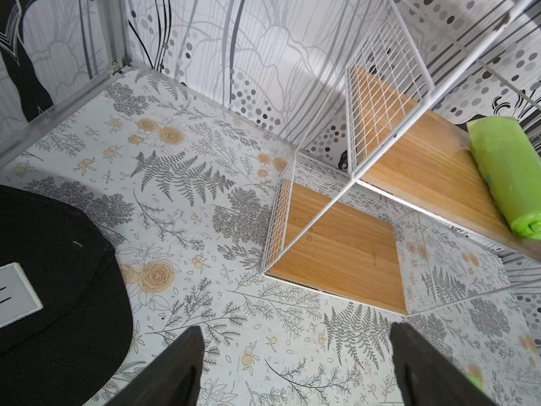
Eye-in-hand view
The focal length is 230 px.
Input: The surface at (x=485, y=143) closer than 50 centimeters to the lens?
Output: Yes
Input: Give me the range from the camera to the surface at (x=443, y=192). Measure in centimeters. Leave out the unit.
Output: 20.6
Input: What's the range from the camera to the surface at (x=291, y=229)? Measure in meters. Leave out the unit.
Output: 0.413
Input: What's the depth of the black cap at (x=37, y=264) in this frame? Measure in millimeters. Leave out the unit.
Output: 233
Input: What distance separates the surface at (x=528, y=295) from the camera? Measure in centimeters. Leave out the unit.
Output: 60.2
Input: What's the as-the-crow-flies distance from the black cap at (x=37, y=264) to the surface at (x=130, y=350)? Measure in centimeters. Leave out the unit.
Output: 12.4
